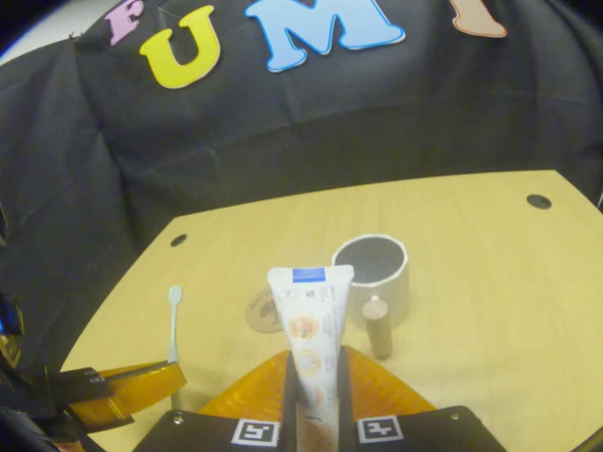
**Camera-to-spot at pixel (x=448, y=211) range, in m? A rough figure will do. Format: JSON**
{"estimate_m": 0.42}

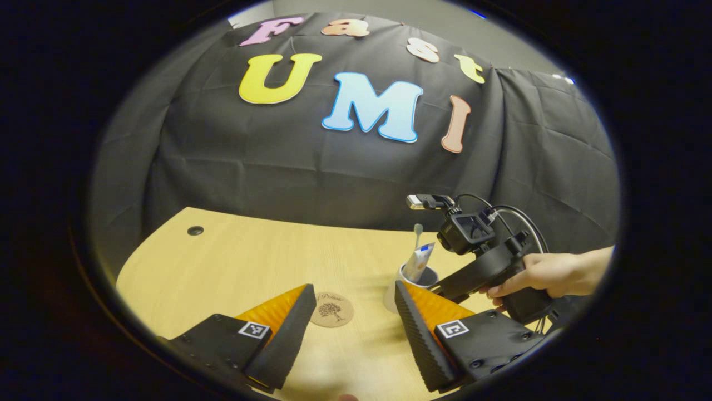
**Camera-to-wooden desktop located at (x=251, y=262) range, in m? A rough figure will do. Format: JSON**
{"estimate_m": 0.36}

